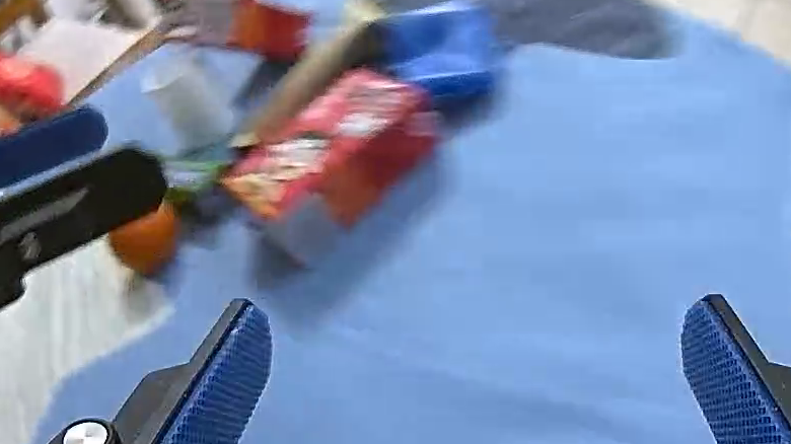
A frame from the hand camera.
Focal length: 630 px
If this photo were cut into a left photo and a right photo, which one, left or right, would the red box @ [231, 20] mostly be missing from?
Right
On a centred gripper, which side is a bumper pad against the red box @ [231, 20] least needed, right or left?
Right
